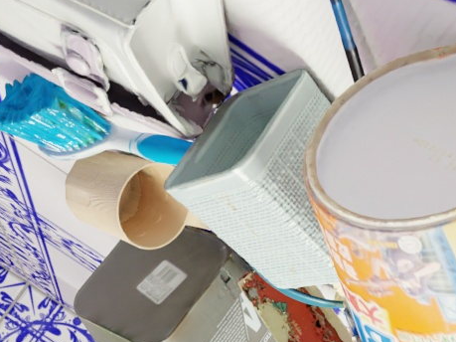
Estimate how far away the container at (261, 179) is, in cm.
58.4
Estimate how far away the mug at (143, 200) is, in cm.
91.0
